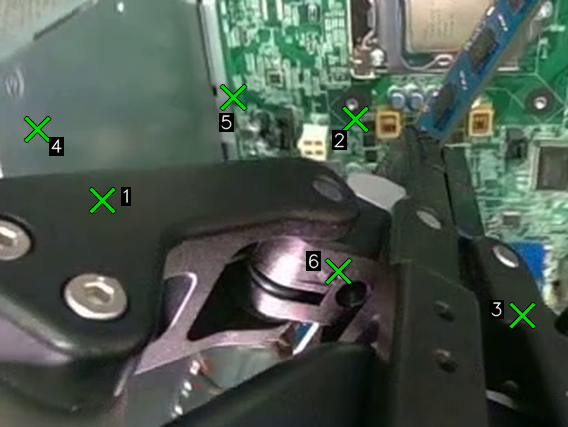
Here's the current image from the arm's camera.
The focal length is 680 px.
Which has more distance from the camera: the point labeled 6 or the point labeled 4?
point labeled 4
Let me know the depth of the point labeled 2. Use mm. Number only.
277
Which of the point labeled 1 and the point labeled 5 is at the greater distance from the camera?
point labeled 5
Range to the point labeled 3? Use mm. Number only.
109
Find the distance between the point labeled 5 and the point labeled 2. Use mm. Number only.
50
